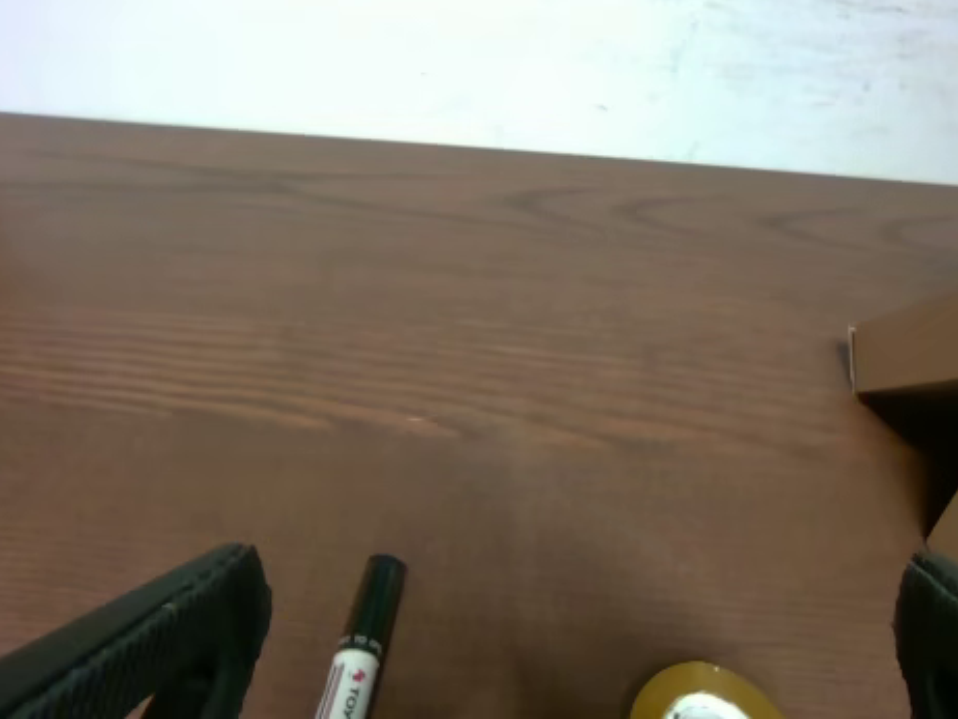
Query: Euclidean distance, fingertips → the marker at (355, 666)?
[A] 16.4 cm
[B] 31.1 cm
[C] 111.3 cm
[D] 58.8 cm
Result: [A] 16.4 cm
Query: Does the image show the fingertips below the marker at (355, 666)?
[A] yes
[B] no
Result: [B] no
